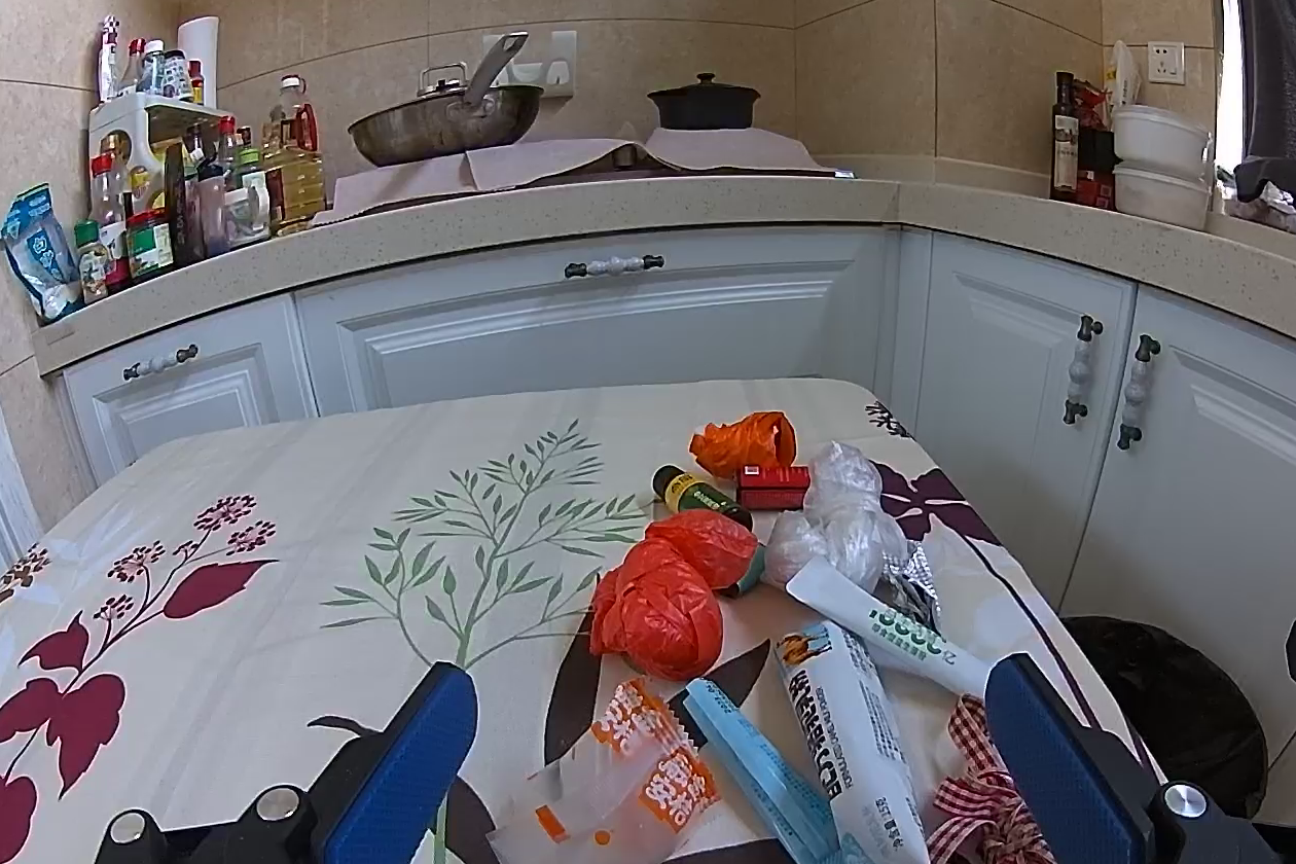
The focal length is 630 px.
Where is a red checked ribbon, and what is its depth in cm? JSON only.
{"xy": [979, 802], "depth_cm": 16.4}
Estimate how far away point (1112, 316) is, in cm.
54.2
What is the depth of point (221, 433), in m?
0.504
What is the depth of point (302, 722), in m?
0.205
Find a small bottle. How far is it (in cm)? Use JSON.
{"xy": [1066, 124], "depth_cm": 80.1}
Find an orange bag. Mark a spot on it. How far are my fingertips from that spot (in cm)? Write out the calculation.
Where the fingertips would meet: at (727, 657), depth ≈ 13.1 cm
Orange bag: at (762, 440), depth ≈ 36.1 cm
Forward = object depth − fingertip depth = 36.1 − 13.1 = 23.0 cm
Right of the fingertips ≈ 2.0 cm
Down from the fingertips ≈ -6.5 cm
Straight-line distance = √(forward² + right² + down²) = √(23.0² + 2.0² + (-6.5)²) = 24.0 cm
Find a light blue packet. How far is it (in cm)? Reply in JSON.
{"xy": [797, 812], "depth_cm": 17.7}
